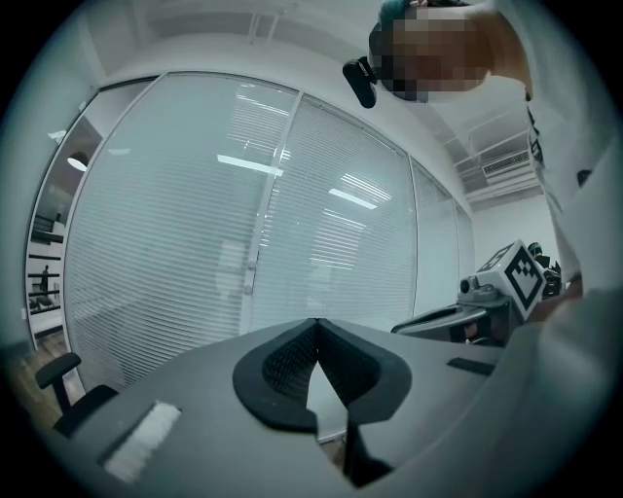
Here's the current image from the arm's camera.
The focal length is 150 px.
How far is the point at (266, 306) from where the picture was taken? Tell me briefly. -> The point at (266, 306) is at a depth of 55.5 cm.
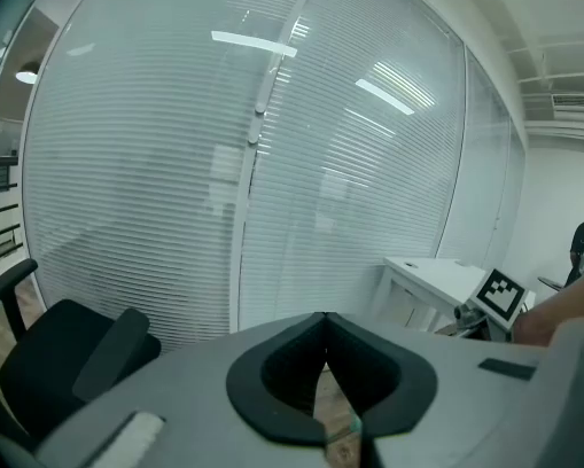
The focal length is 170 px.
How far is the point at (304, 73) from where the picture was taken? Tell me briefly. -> The point at (304, 73) is at a depth of 44.8 cm.
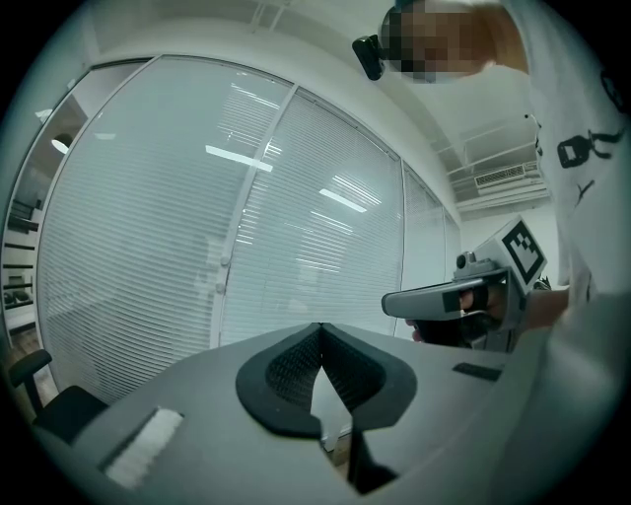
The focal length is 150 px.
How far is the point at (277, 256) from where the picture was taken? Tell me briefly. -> The point at (277, 256) is at a depth of 58.5 cm.
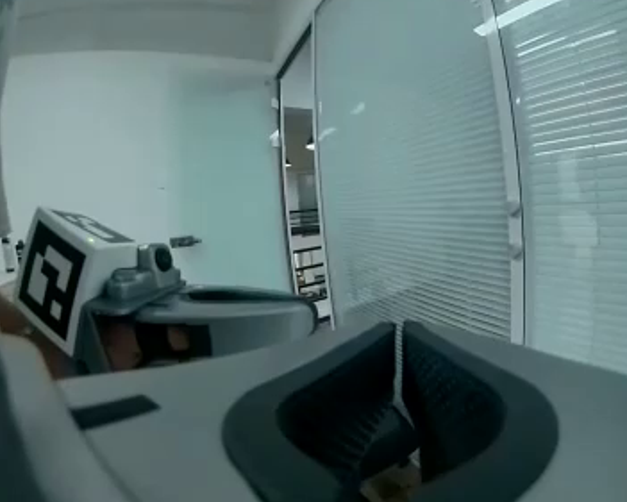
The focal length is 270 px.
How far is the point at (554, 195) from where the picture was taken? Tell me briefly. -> The point at (554, 195) is at a depth of 36.2 cm.
